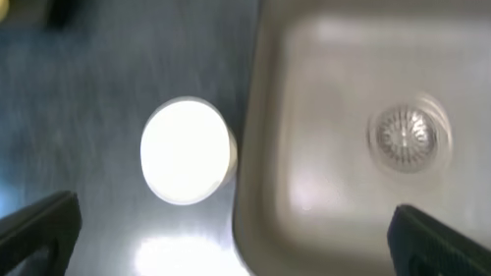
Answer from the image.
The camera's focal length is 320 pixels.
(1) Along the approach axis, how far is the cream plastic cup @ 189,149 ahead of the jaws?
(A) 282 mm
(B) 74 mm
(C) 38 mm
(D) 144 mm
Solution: (D) 144 mm
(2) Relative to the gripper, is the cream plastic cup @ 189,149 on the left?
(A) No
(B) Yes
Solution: (B) Yes
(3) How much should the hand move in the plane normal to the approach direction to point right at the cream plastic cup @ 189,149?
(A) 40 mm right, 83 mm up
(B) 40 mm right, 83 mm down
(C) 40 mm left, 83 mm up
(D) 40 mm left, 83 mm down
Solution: (D) 40 mm left, 83 mm down
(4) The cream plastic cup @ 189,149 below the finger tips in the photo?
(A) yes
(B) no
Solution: (B) no
